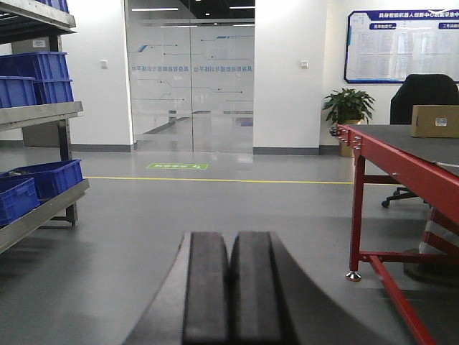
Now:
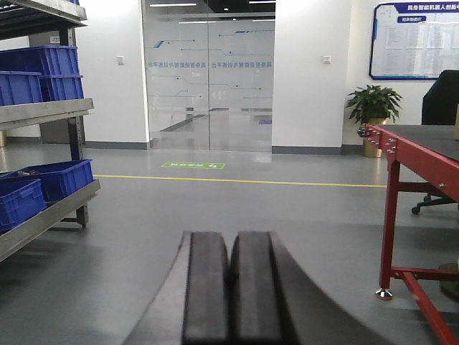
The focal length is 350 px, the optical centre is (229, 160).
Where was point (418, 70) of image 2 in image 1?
[390, 74]
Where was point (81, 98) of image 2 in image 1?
[71, 101]
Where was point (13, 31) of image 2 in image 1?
[6, 38]
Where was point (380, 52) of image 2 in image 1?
[354, 57]
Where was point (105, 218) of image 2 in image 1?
[93, 217]
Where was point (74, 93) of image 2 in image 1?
[64, 96]
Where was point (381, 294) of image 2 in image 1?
[351, 276]
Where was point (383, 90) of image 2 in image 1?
[357, 93]
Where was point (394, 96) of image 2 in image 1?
[367, 99]
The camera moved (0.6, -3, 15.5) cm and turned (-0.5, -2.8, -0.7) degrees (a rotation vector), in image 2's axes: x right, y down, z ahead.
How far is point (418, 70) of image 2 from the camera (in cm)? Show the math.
Same point in image 1: (390, 74)
Lens distortion: small
Without the rotation = (390, 74) rotated by (0.5, 2.8, 0.7) degrees = (413, 71)
Disparity in x = 413 − 418 = -5 px, too small to triangulate
Depth by eye ≈ 466.8 cm
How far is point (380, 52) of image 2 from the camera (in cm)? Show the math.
Same point in image 1: (354, 57)
Lens distortion: small
Without the rotation = (354, 57) rotated by (0.5, 2.8, 0.7) degrees = (375, 53)
Disparity in x = 375 − 380 = -5 px, too small to triangulate
Depth by eye ≈ 469.1 cm
